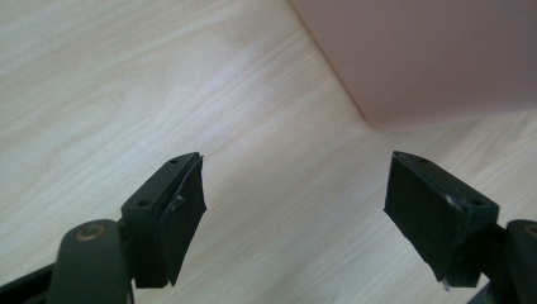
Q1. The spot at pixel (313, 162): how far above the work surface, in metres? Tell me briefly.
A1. Its height is 0.000 meters.

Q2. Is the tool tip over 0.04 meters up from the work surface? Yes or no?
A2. Yes

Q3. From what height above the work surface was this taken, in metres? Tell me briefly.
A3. The camera is at 0.174 meters.

